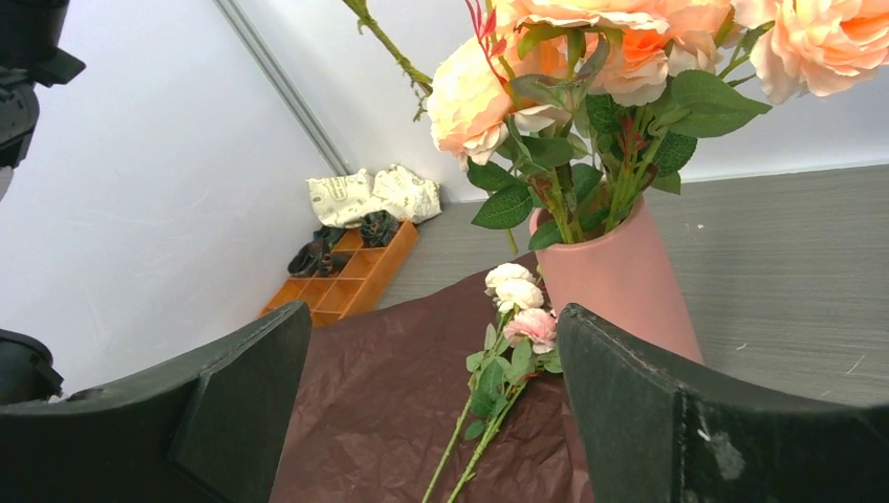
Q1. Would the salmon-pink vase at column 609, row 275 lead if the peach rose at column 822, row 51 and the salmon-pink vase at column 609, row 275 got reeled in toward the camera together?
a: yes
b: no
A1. b

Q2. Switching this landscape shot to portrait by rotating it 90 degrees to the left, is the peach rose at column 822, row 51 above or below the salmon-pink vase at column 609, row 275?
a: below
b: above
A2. b

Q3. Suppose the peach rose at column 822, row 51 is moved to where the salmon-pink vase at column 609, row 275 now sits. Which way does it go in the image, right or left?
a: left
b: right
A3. a

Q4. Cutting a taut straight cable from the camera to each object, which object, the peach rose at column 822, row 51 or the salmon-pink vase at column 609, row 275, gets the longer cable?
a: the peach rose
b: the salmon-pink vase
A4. b

